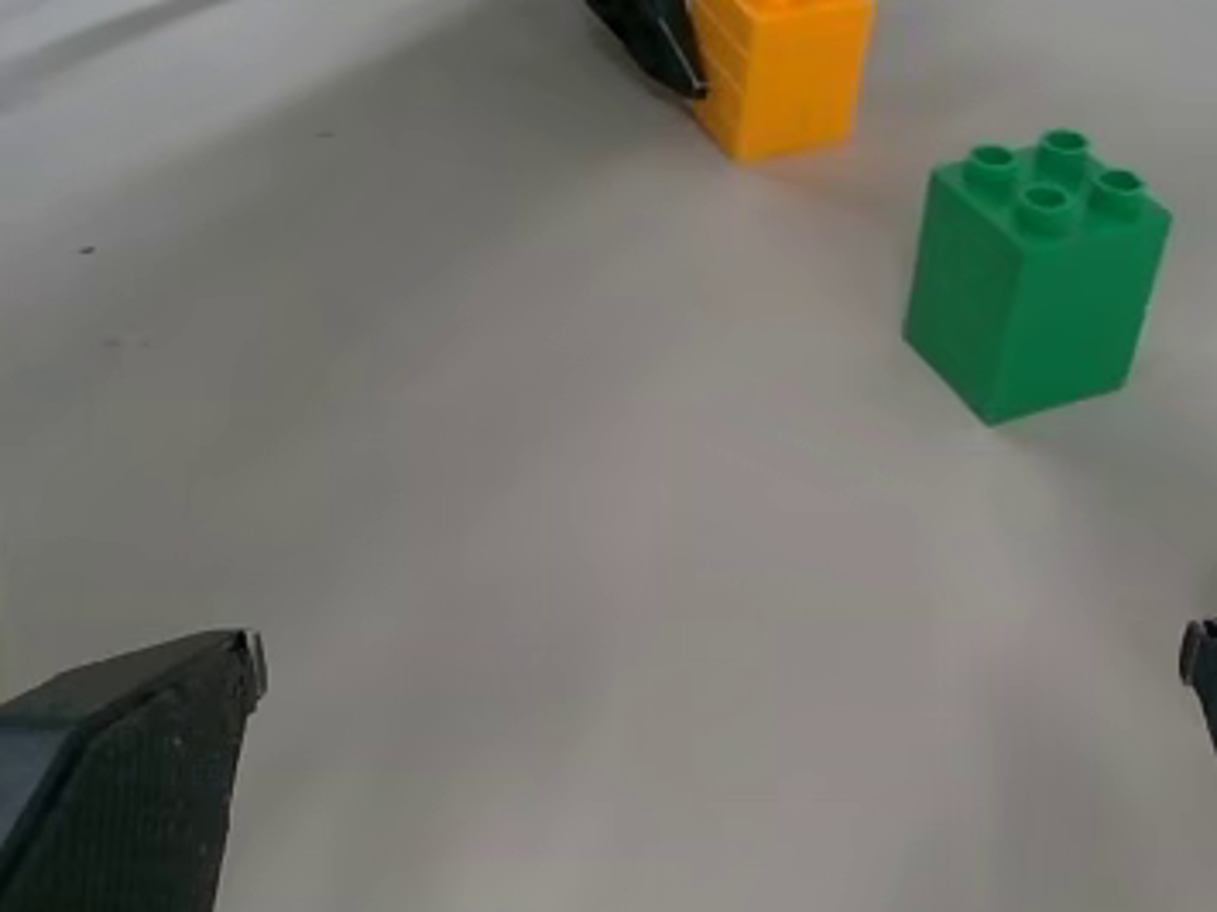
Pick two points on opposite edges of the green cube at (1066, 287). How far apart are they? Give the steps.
Real size ≈ 4.2 cm
Opposite edges: (917, 245), (1148, 311)
Size in pixels = sqrt((1148 - 917)^2 + (311 - 245)^2) = 240 px
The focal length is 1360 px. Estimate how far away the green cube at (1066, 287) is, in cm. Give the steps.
Depth = focal length * real size / size in pixels = 1360 * 4.2 / 240 = 23.8 cm
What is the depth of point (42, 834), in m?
0.067
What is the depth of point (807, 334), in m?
0.261
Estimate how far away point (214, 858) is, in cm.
9.3
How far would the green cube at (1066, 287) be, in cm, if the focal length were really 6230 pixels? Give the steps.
Depth = focal length * real size / size in pixels = 6230 * 4.2 / 240 = 109.0 cm
